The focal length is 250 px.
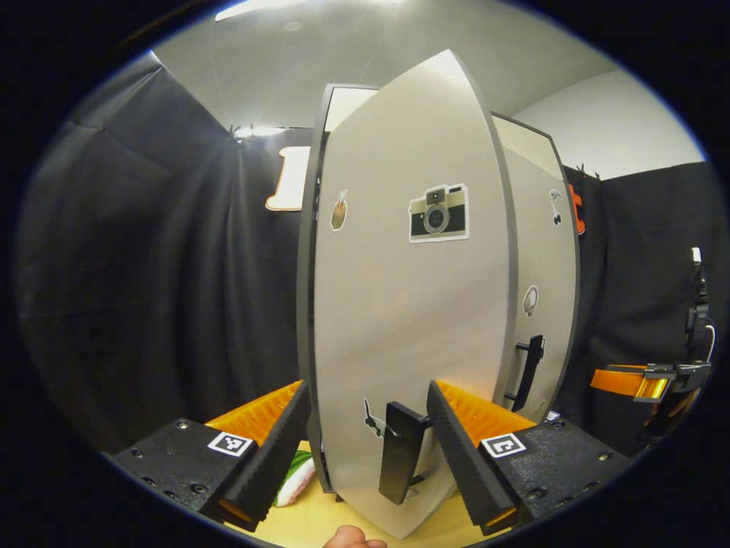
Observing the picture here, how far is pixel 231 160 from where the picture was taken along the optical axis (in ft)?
1.988

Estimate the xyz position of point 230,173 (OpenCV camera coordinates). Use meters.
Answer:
(-0.416, -0.355, 0.610)

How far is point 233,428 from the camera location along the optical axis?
75mm

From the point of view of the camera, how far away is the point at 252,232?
0.625 meters

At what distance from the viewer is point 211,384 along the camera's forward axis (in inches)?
20.37

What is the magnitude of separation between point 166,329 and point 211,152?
1.697ft

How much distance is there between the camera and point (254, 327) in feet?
2.042

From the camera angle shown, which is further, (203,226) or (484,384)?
(203,226)

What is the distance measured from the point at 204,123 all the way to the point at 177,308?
0.522 meters

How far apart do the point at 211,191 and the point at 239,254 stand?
22.6cm

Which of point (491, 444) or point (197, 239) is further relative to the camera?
point (197, 239)

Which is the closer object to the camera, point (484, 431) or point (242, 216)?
point (484, 431)

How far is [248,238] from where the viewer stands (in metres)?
0.622

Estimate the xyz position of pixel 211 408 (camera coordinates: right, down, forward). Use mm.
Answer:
(-446, 431, 490)

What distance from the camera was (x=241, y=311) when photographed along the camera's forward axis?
61.4 centimetres

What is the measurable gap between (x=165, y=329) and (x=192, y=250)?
231 mm

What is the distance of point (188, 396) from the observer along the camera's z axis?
0.431m
